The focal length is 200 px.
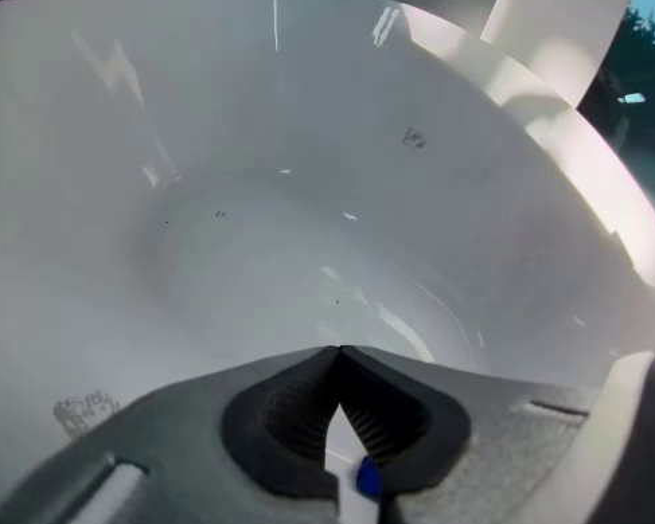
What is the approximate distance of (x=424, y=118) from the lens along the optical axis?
0.285 meters

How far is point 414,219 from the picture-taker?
371 mm

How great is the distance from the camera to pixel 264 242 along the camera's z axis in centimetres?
39.5

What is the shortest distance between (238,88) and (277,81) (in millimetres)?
93

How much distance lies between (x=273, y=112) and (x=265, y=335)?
18.23 inches

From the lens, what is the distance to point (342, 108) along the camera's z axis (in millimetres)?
342

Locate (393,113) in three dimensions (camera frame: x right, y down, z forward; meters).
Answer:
(0.119, -0.273, 0.307)

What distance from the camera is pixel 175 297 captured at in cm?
32.8

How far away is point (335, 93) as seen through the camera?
12.95 inches

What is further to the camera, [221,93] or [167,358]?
[221,93]

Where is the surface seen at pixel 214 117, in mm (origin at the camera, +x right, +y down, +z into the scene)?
(-266, -329, 374)

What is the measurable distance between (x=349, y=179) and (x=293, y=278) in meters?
0.235

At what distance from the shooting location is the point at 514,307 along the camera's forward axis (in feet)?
1.003

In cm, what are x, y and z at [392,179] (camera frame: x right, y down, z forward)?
(12.6, -16.2, 36.6)

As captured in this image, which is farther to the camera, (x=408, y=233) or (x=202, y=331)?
(x=408, y=233)

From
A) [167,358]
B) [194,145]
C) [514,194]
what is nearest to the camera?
[514,194]

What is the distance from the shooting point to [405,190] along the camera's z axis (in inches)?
14.19

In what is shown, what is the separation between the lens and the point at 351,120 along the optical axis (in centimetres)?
34.8

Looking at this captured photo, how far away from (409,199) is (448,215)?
81 millimetres

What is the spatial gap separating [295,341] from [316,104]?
462 millimetres

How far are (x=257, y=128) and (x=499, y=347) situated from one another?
72.2 cm

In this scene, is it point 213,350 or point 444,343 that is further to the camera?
point 444,343

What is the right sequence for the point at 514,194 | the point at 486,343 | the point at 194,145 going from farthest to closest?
the point at 194,145
the point at 486,343
the point at 514,194
